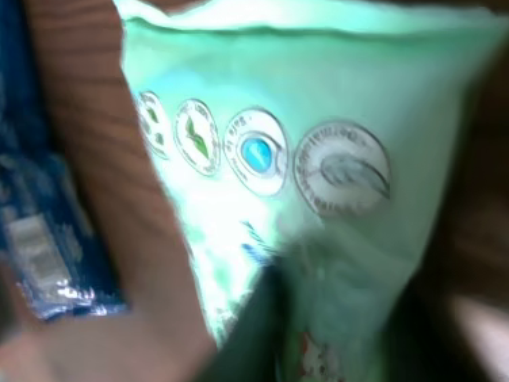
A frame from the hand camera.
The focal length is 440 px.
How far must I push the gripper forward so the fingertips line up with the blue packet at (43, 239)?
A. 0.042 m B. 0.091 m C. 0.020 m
B
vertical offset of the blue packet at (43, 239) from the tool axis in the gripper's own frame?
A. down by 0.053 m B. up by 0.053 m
A
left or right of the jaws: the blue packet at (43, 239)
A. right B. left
B
